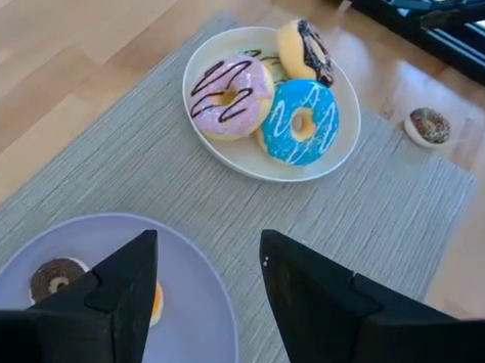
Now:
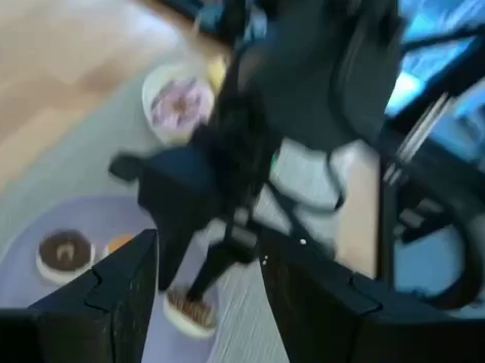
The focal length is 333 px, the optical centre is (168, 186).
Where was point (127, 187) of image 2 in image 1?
[147, 199]
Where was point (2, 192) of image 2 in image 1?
[9, 201]
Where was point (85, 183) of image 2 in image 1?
[99, 193]
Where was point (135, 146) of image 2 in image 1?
[166, 145]
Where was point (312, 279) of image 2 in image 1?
on the gripper
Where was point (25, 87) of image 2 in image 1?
[50, 69]
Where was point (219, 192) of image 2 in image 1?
moved
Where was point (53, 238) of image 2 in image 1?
[48, 266]
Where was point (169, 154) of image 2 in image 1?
moved
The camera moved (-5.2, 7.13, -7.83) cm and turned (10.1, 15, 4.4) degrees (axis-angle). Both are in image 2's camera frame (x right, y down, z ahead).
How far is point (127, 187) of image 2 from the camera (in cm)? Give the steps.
Match in image 1: (147, 199)
Lens distortion: small
Without the rotation = (147, 199) rotated by (-10.1, -15, -4.4) degrees = (58, 267)
Shift in y = 267 − 187 = 80 px
Pixels from centre = 267 − 186 = 81 px
Depth = (focal length × move down − pixels from centre × move ahead) ÷ shift = (333 × 7.13 − 81 × (-7.83)) ÷ 80 = (2374.29 − (-634.23)) ÷ 80 = 3008.52 ÷ 80 = 37.6 cm
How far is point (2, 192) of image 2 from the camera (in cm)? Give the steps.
Match in image 1: (9, 201)
Lens distortion: small
Without the rotation = (9, 201) rotated by (-10.1, -15, -4.4) degrees = (-120, 289)
Shift in x = -120 − 2 = -122 px
Pixels from centre = -120 − 168 = -288 px
Depth = (focal length × move right − pixels from centre × move ahead) ÷ shift = (333 × (-5.2) − (-288) × (-7.83)) ÷ (-122) = (-1731.6 − 2255.04) ÷ (-122) = -3986.64 ÷ (-122) = 32.7 cm
